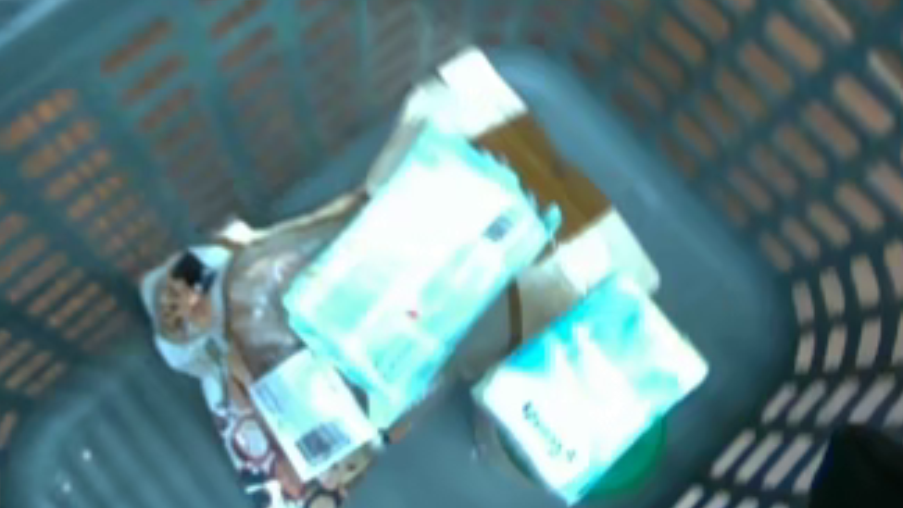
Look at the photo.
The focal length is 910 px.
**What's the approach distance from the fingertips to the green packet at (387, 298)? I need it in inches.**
10.2 inches

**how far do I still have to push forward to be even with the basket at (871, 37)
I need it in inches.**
9.4 inches

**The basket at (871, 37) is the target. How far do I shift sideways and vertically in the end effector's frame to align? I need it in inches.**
right 7.2 inches, then down 1.4 inches

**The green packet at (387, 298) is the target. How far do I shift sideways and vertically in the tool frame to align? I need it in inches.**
right 0.3 inches, then down 6.5 inches

